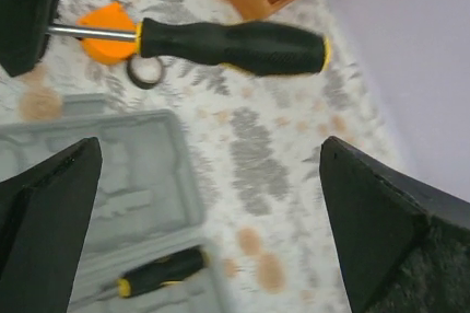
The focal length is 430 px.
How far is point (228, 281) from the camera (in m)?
0.422
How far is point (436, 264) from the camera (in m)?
0.071
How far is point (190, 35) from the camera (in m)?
0.179
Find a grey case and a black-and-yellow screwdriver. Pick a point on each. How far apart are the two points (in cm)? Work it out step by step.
Grey case: pixel (147, 219), depth ≈ 39.0 cm
Black-and-yellow screwdriver: pixel (171, 269), depth ≈ 36.5 cm
Gap in the image plane ≈ 4.4 cm
Depth gap = 39.0 - 36.5 = 2.5 cm
Distance = √(gap in the image plane² + depth gap²) = √(4.4² + 2.5²) = 5.1 cm
